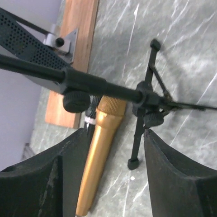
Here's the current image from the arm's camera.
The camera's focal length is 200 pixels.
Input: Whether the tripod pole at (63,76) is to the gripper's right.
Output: No.
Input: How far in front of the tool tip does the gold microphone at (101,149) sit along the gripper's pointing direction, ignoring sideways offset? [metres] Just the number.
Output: 0.078
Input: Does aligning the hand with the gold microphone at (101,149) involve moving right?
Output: No.
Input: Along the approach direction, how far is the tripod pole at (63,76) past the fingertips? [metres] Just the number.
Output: 0.039
